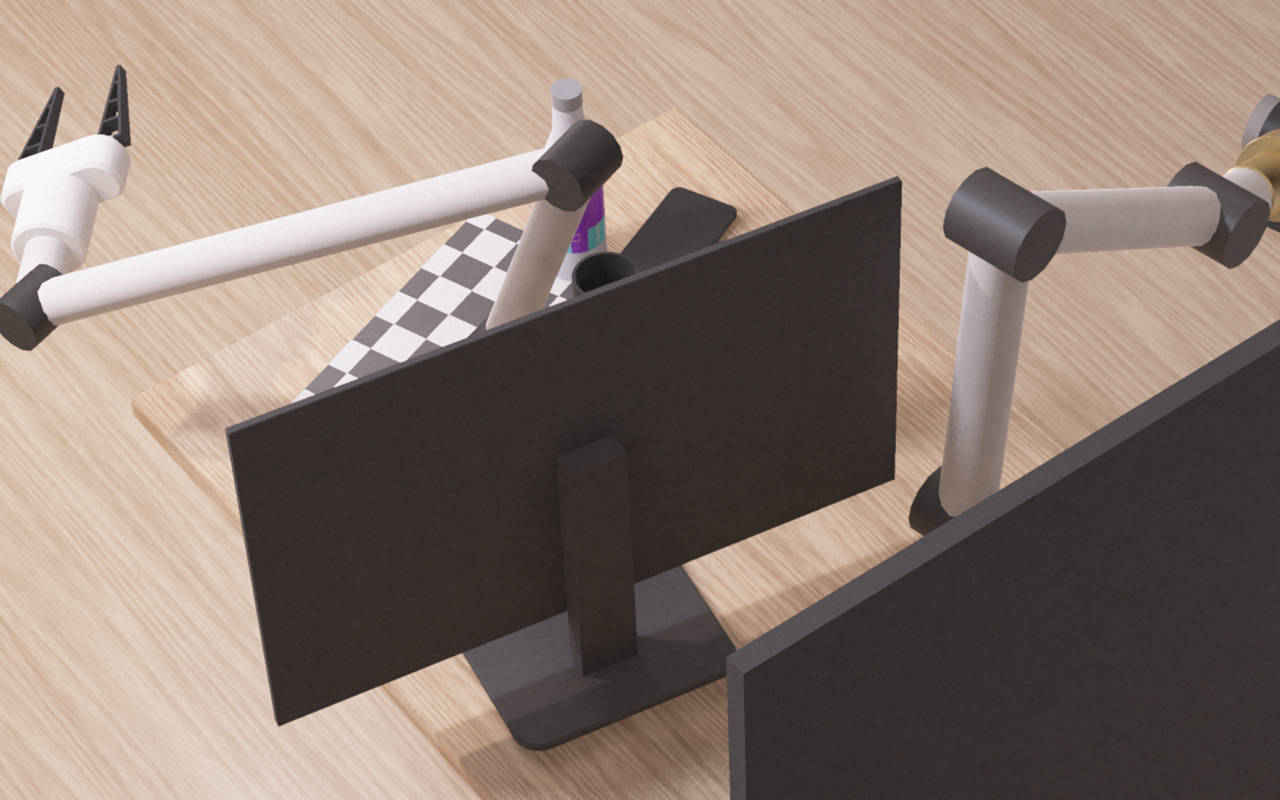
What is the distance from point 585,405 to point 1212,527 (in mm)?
540

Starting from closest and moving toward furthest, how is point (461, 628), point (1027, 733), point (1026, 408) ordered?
point (1027, 733) → point (461, 628) → point (1026, 408)

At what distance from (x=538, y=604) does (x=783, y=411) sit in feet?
0.904

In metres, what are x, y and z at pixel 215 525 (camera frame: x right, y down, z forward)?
(-0.502, 0.148, 4.397)

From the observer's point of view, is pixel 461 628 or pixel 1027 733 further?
pixel 461 628

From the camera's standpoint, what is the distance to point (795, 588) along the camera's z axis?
341.0cm

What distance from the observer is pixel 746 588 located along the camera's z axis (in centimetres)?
341.2

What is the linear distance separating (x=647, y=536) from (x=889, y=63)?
1749mm

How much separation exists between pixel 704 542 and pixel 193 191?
5.374 feet

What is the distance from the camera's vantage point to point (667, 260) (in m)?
3.690

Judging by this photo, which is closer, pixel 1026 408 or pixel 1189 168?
pixel 1189 168

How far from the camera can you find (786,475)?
3.320m

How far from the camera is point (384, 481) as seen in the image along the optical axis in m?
3.075

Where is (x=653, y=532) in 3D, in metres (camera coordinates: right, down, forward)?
(0.012, 0.117, 3.286)

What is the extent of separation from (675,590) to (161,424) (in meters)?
0.545

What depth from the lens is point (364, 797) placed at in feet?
13.508

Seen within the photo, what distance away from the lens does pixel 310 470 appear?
302.4 centimetres

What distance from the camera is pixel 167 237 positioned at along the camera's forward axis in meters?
4.732

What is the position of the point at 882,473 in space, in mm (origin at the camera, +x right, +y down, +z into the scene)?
(221, 67, 3383)

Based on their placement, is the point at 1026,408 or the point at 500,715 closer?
the point at 500,715

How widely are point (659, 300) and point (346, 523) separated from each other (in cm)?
31.9

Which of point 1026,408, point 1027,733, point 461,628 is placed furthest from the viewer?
point 1026,408

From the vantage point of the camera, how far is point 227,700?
4.217 meters
